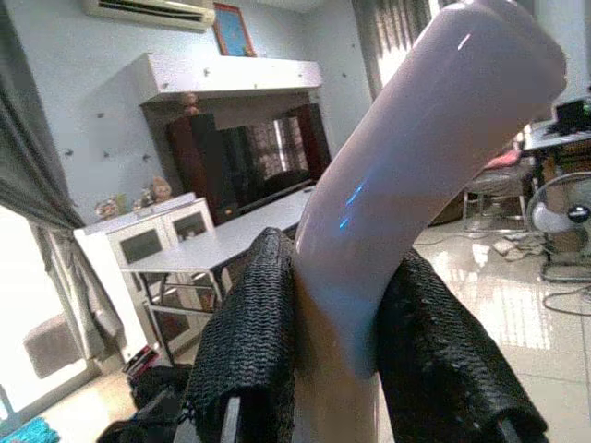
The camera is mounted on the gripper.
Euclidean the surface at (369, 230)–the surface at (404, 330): 0.7 inches
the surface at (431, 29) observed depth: 2.7 inches
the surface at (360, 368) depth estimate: 3.1 inches
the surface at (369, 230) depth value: 2.7 inches
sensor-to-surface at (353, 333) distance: 2.9 inches
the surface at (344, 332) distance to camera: 2.9 inches
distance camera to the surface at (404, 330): 2.6 inches
